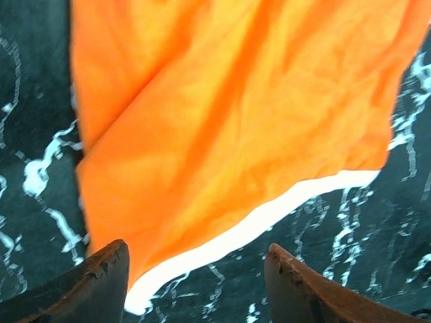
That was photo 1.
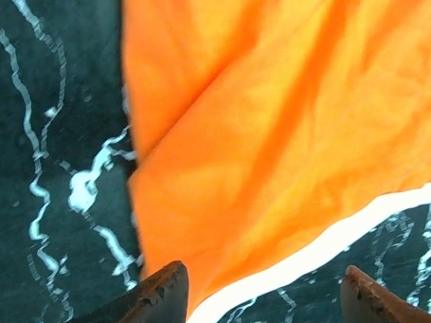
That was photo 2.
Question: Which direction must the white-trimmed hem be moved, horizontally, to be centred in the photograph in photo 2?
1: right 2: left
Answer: 2

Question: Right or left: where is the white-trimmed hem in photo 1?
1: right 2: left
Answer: 1

